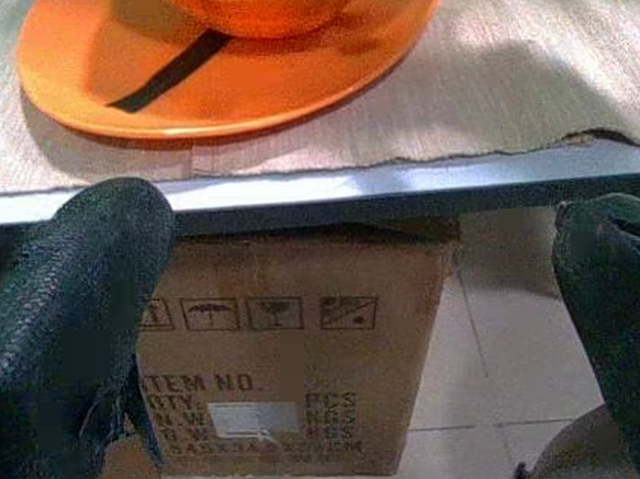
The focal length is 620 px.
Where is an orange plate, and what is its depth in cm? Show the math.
Position in the image: (97, 35)
Edges: (17, 50), (409, 48)
Size in pixels = √((409 − 17)² + (50 − 48)²) = 392 px
Actual size ≈ 19.1 cm
Depth = focal length × actual size / size in pixels = 620 × 19.1 / 392 = 30.2 cm
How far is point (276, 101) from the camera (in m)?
0.282
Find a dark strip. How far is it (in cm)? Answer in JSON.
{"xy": [211, 40], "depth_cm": 31.7}
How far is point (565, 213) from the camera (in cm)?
9.9
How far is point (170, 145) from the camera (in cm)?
27.1
